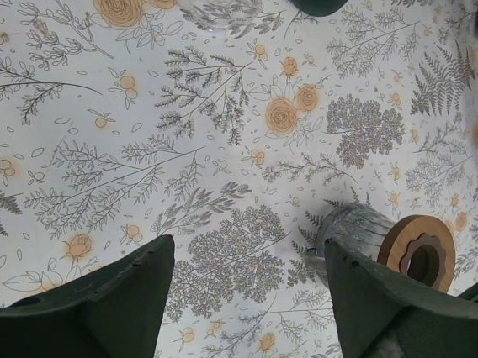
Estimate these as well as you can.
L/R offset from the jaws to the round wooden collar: Right by 15.1 cm.
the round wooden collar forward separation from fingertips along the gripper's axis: 9.2 cm.
